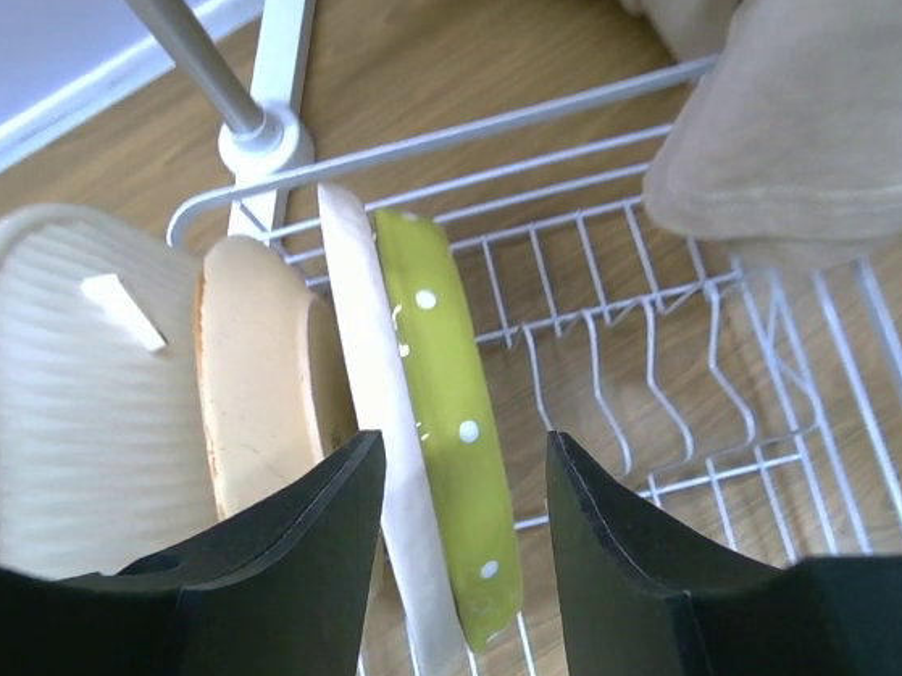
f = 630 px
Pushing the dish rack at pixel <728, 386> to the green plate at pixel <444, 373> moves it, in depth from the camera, closer
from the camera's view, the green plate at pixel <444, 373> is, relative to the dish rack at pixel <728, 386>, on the left.
